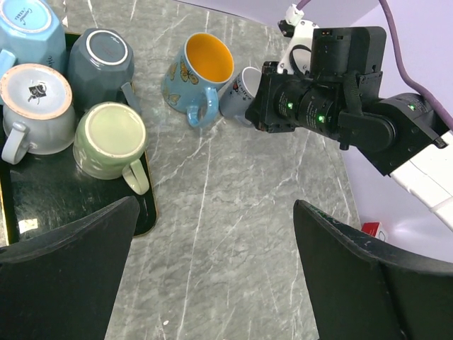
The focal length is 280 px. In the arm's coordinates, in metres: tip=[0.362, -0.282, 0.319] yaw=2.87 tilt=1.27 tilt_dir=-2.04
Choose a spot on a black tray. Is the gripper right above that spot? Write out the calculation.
Black tray: pixel (28, 205)
Spot straight below the gripper: (110, 241)
Gap right in the picture ≈ -0.105 m
Gap up in the picture ≈ 0.038 m
Picture right, in the arm's axes = (cos(yaw), sin(yaw)) = (cos(2.87), sin(2.87)) = (-0.963, 0.268)
Picture up, in the arm's axes = (-sin(yaw), cos(yaw)) = (-0.268, -0.963)
Move = gap right * picture right + gap up * picture up = -0.105 * (-0.963, 0.268) + 0.038 * (-0.268, -0.963) = (0.091, -0.065) m
Target = tip + move = (0.362, -0.282) + (0.091, -0.065) = (0.453, -0.347) m
Distance to move = sqrt(0.091^2 + (-0.065)^2) = 0.112 m
Lined up (within 0.02 m)? 0.112 >= 0.02, so no
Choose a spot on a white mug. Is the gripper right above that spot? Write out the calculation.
White mug: pixel (238, 92)
Spot straight below the gripper: (110, 241)
Gap right in the picture ≈ 0.154 m
Gap up in the picture ≈ 0.251 m
Picture right, in the arm's axes = (cos(yaw), sin(yaw)) = (cos(2.87), sin(2.87)) = (-0.963, 0.268)
Picture up, in the arm's axes = (-sin(yaw), cos(yaw)) = (-0.268, -0.963)
Move = gap right * picture right + gap up * picture up = 0.154 * (-0.963, 0.268) + 0.251 * (-0.268, -0.963) = (-0.216, -0.200) m
Target = tip + move = (0.362, -0.282) + (-0.216, -0.200) = (0.146, -0.482) m
Distance to move = sqrt((-0.216)^2 + (-0.200)^2) = 0.294 m
Lined up (within 0.02 m)? 0.294 >= 0.02, so no
